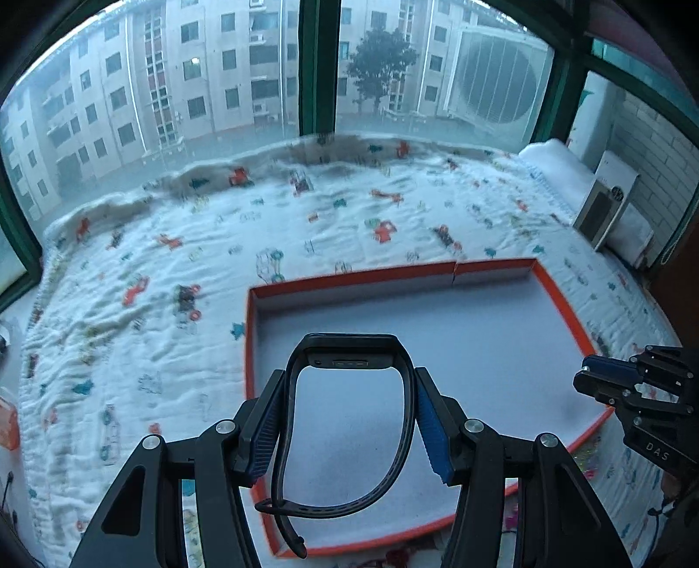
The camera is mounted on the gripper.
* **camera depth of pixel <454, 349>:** 210 millimetres
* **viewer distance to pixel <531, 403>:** 179 millimetres
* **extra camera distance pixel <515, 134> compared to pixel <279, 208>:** 180 millimetres
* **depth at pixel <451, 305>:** 237 millimetres
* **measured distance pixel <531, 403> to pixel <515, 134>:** 660 millimetres
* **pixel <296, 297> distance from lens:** 217 millimetres
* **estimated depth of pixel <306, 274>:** 250 millimetres
